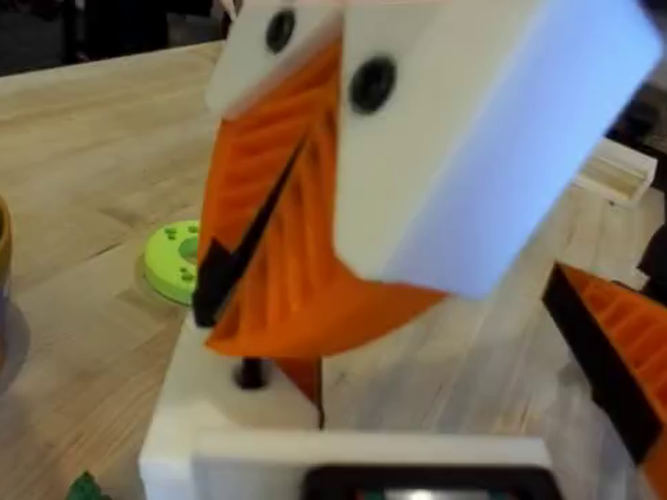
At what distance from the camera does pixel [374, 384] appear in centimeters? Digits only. 36
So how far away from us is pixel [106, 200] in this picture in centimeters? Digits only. 45
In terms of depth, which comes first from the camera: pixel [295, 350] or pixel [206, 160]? pixel [295, 350]
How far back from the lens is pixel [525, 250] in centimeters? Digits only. 58
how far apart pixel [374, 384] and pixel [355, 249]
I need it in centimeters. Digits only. 28
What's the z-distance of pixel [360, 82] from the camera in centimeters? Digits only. 10
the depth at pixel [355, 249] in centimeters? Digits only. 10
